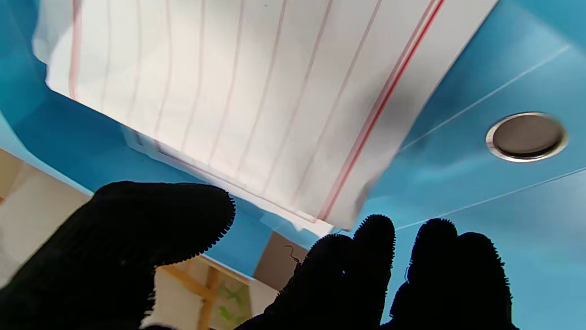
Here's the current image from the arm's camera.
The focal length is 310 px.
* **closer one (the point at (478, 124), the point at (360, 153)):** The point at (478, 124).
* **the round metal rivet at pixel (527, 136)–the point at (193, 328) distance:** 46.1 cm.
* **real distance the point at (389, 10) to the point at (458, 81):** 4.0 cm.
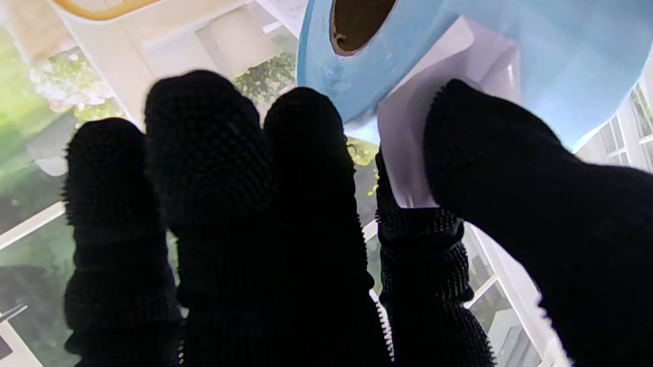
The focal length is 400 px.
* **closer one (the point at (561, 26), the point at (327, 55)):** The point at (561, 26).
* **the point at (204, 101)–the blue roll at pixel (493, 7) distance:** 6.7 cm.
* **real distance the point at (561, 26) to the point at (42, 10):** 47.1 cm.
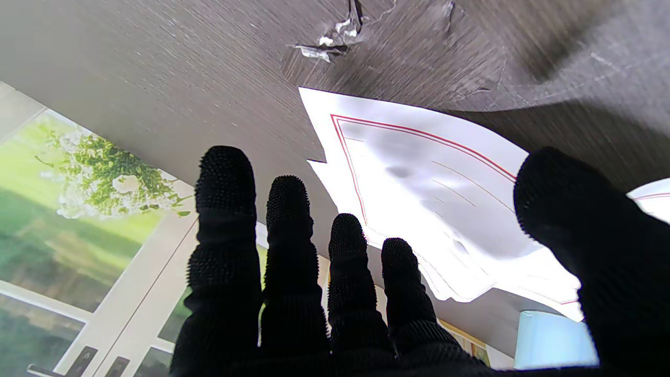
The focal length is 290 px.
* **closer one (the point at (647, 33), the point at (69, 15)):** The point at (647, 33).
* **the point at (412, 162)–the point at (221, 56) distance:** 11.5 cm.
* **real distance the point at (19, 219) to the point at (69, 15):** 36.3 cm.
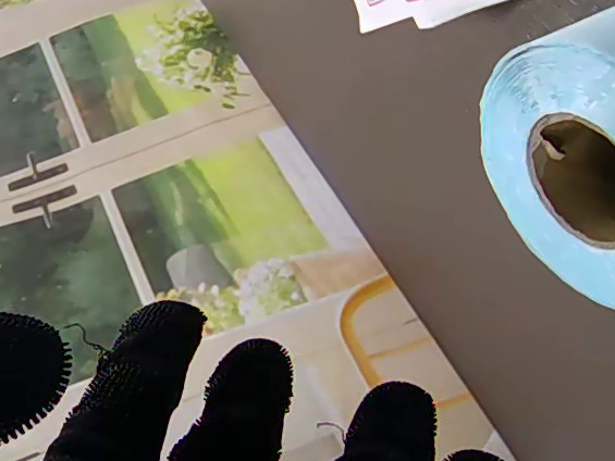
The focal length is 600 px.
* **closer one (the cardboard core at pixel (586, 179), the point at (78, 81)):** The cardboard core at pixel (586, 179).
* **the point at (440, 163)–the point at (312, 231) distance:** 20.4 cm.
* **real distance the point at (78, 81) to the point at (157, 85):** 10.5 cm.
